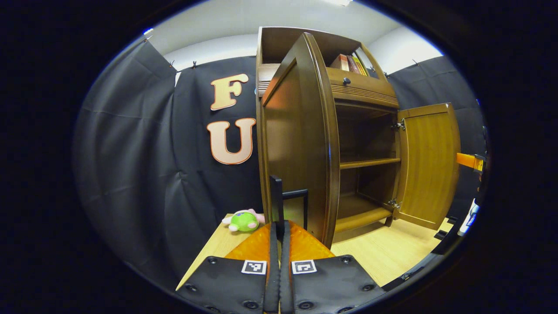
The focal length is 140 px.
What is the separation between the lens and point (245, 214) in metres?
0.656

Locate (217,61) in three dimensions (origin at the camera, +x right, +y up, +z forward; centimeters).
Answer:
(-51.7, 92.0, 81.3)

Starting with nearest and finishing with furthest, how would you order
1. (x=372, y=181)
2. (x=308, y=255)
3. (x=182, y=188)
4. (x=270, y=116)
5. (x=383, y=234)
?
(x=308, y=255) → (x=270, y=116) → (x=383, y=234) → (x=372, y=181) → (x=182, y=188)

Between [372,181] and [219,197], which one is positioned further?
[219,197]

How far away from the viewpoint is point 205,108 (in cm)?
82.3

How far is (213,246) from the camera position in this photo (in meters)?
0.453

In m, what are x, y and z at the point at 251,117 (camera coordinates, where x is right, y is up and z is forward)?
(-0.180, 0.300, 0.859)

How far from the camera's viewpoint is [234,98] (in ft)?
2.752

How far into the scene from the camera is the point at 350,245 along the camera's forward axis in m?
0.409

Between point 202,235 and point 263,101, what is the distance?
1060mm

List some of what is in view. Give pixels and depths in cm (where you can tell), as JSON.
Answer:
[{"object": "green plush toy", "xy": [244, 220], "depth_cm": 62.1}, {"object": "light wooden floor", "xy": [392, 252]}]

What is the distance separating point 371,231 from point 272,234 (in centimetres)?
66.2

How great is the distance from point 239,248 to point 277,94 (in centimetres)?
28.7

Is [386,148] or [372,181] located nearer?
[386,148]

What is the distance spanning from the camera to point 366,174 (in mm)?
687

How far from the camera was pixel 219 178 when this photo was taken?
0.878m

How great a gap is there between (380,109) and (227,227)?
98.2 centimetres

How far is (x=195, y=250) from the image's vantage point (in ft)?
2.131
